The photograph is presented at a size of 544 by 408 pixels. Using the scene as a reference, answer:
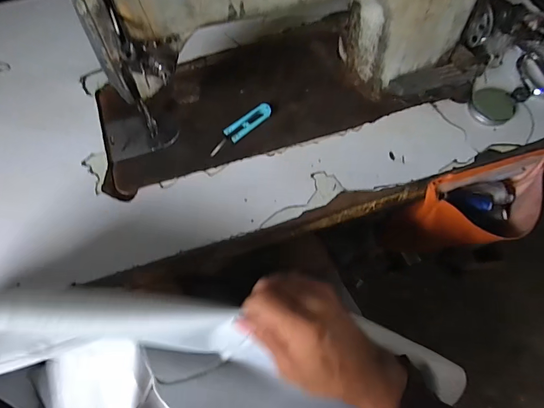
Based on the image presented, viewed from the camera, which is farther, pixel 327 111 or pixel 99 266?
pixel 327 111

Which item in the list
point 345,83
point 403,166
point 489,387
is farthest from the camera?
point 489,387

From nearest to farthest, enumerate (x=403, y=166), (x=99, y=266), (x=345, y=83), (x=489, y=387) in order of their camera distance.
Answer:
(x=99, y=266)
(x=403, y=166)
(x=345, y=83)
(x=489, y=387)

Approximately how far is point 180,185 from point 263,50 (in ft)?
0.825

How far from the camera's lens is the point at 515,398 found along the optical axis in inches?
40.39

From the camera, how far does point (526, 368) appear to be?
996 mm

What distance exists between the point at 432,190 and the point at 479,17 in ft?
0.780

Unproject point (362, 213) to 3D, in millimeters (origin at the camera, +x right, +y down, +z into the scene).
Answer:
(111, 14, 451)

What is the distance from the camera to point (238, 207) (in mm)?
419

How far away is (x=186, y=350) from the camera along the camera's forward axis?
424 mm

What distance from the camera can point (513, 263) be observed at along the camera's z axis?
3.753ft

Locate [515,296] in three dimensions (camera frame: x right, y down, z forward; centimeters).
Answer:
(76.2, 29.5, 115.2)

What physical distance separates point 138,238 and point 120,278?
49 millimetres

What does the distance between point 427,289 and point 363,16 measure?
3.067 ft

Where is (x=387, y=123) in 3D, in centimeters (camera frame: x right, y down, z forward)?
(14.8, -10.3, 47.6)

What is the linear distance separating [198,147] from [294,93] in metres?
0.159

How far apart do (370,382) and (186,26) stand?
1.162 ft

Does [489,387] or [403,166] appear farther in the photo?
[489,387]

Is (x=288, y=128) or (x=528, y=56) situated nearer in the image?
(x=288, y=128)

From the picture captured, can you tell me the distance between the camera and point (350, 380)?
297mm

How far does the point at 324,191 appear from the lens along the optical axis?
1.418 feet

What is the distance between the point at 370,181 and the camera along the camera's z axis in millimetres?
441

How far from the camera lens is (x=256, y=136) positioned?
465 millimetres
